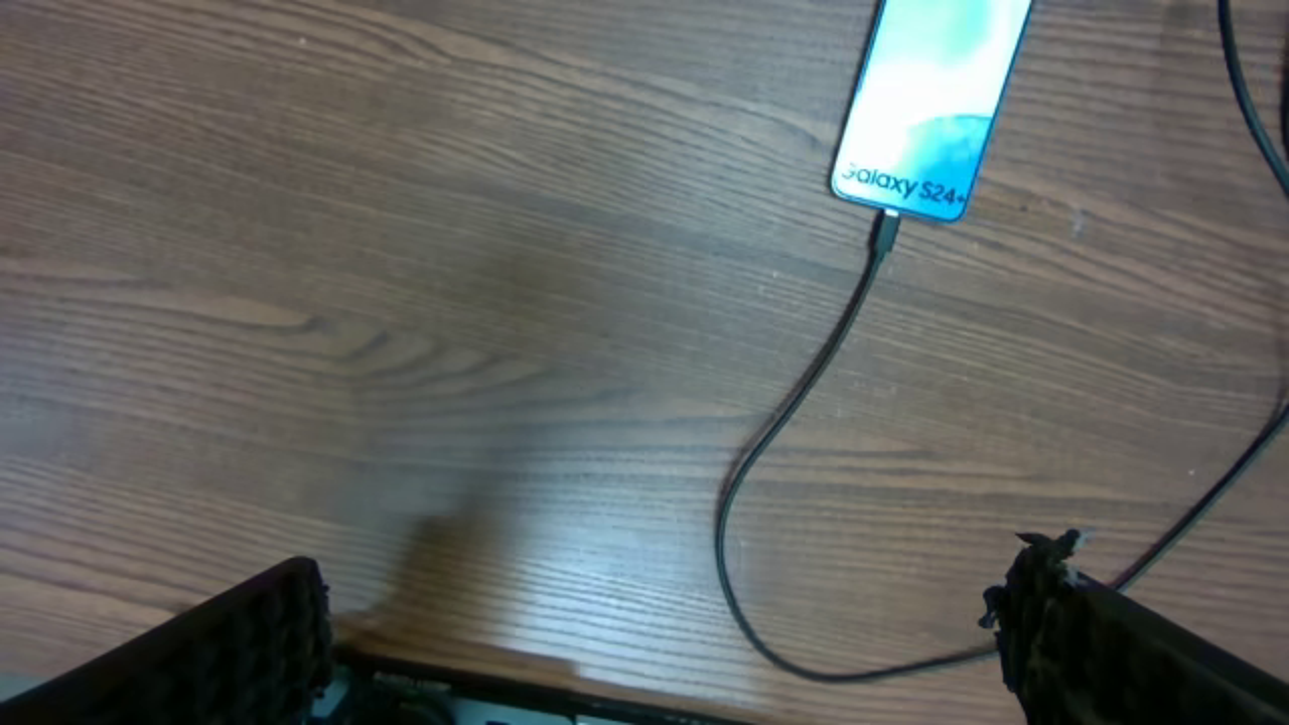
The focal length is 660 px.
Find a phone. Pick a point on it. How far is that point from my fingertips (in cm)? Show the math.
Where the fingertips would meet: at (640, 595), depth ~ 9.5 cm
Phone: at (947, 41), depth ~ 33.1 cm
Ahead = object depth - fingertip depth = 33.1 - 9.5 = 23.6 cm
Right of the fingertips ~ 15.4 cm
Down from the fingertips ~ -19.8 cm
Total distance = sqrt(ahead**2 + right**2 + down**2) = sqrt(23.6**2 + 15.4**2 + (-19.8)**2) = 34.4 cm
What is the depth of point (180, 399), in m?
0.369
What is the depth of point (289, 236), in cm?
35.1
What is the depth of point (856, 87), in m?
0.336
